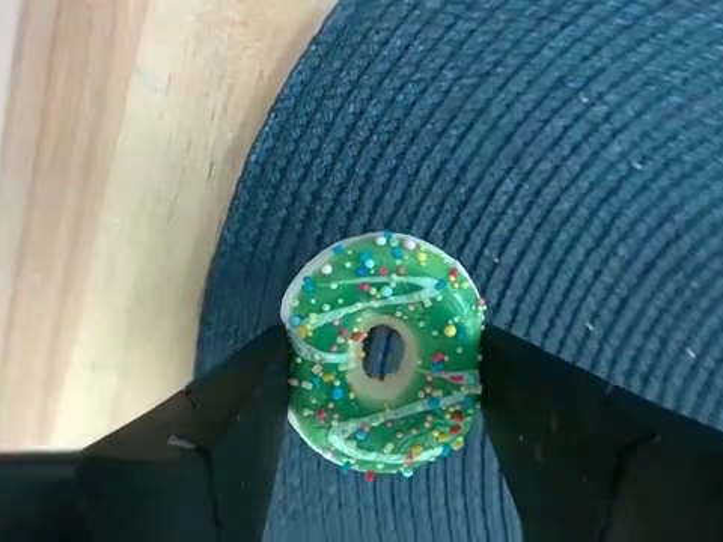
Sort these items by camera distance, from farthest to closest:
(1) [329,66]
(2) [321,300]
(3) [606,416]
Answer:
(1) [329,66] → (2) [321,300] → (3) [606,416]

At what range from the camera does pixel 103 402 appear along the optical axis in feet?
0.435

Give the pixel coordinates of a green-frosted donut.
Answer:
[386, 371]

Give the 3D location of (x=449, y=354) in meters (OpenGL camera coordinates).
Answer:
(0.018, -0.017, -0.099)

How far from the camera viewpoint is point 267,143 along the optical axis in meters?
0.125

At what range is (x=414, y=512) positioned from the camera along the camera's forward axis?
0.136 m

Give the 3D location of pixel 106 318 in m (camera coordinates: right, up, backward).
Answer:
(-0.070, -0.013, -0.130)

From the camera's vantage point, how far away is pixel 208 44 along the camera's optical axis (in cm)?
12.5

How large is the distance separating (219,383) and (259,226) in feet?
0.195

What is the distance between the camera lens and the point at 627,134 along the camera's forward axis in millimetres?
129

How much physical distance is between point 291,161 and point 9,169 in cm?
7.6

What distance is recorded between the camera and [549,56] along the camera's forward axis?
0.413 feet

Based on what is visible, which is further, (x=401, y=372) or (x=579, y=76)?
(x=579, y=76)

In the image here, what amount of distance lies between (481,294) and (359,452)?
0.055 metres

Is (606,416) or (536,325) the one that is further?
(536,325)

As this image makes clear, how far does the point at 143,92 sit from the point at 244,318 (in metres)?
0.065

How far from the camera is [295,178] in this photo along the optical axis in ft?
0.413

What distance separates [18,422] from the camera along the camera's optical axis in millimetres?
132
